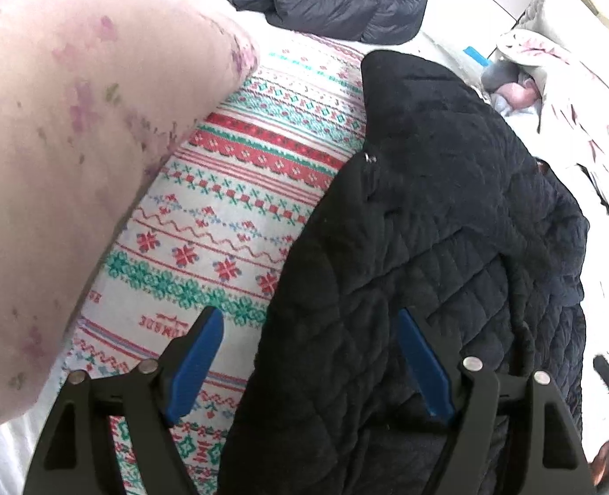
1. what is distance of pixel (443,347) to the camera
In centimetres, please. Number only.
8.0
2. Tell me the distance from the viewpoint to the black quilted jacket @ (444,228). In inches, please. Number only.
8.4
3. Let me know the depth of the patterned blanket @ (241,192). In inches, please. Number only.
7.4
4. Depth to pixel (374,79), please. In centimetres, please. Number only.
22.9
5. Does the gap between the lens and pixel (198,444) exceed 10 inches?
No.
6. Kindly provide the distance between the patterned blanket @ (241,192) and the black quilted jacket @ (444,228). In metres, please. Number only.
0.169
